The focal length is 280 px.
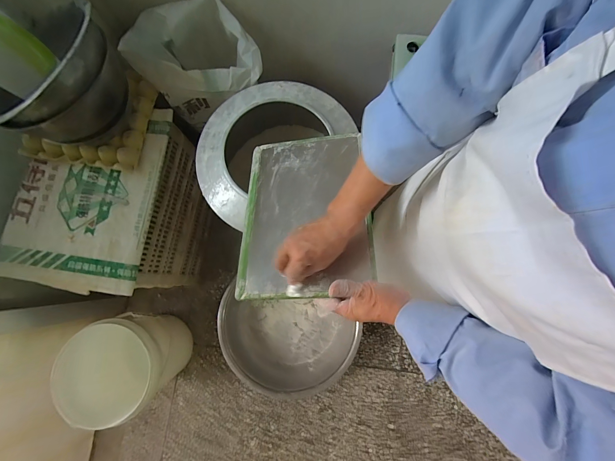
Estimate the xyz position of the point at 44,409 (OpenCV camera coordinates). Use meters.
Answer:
(-0.869, 0.590, 0.917)

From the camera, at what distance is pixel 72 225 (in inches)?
27.78

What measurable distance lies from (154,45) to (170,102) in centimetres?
14.9

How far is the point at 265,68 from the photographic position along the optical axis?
0.966 metres

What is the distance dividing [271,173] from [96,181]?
0.504 metres

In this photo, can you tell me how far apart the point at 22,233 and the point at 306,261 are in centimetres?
77.8

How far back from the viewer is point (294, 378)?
3.562 feet

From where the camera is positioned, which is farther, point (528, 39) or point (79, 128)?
point (79, 128)

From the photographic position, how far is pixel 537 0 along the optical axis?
0.195 meters

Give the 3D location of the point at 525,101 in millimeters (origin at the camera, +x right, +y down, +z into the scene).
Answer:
(163, -97, 208)

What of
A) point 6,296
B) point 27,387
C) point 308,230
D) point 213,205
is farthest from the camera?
point 27,387

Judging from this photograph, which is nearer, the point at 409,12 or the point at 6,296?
the point at 409,12

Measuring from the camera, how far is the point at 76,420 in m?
0.799

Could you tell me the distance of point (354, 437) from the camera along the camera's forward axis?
113.8 cm

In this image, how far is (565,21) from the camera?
19.2 cm

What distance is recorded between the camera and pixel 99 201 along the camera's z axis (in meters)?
0.715

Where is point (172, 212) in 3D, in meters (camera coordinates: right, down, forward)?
(-0.429, -0.057, 0.883)

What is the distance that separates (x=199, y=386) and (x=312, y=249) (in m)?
1.063

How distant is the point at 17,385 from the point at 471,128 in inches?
53.95

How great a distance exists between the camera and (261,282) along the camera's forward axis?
0.455 meters

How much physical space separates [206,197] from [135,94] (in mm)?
395

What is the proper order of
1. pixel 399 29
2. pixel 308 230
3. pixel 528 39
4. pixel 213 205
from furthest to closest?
1. pixel 399 29
2. pixel 213 205
3. pixel 308 230
4. pixel 528 39

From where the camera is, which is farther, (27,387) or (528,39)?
(27,387)
